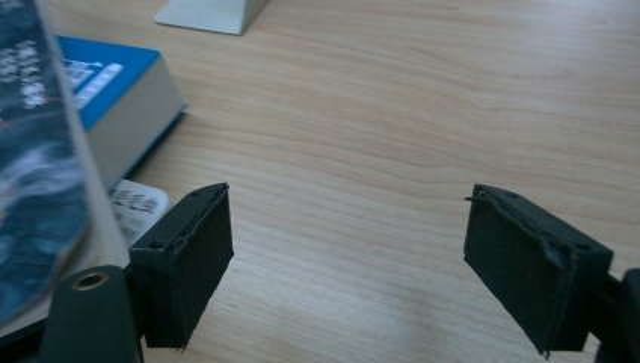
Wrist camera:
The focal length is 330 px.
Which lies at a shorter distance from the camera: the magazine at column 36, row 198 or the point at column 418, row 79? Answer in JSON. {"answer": "magazine at column 36, row 198"}
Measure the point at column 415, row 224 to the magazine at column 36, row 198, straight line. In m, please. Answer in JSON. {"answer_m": 0.147}
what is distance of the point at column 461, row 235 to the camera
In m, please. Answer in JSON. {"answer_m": 0.150}
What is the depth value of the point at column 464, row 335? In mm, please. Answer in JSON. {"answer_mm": 127}
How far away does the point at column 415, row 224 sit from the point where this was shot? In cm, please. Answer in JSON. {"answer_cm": 15.4}
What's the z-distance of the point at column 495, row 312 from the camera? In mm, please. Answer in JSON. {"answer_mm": 130}
